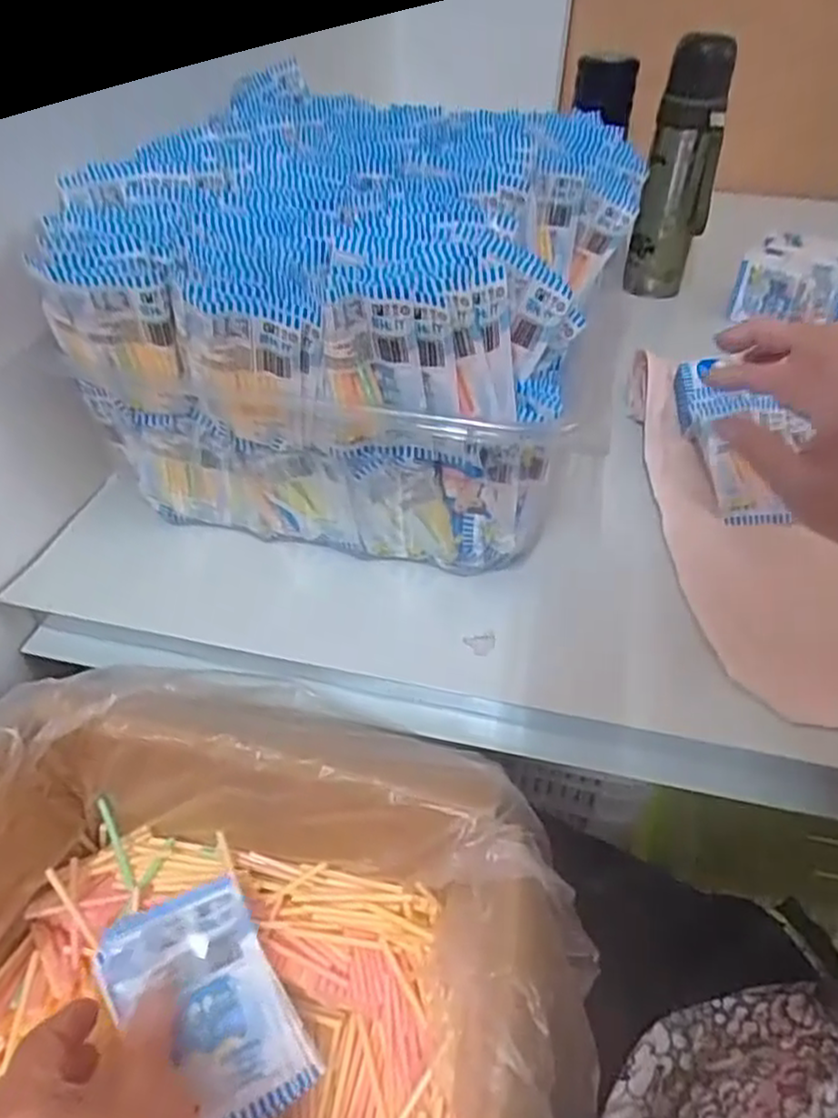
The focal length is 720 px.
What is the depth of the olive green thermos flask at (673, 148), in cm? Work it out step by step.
Edges: (712, 31), (654, 298)
Physical size ≈ 28.7 cm
Apparent size = √((712 − 654)² + (298 − 31)²) = 273 px
Distance from the camera = focal length × physical size ÷ apparent size = 720 × 28.7 ÷ 273 = 75.7 cm
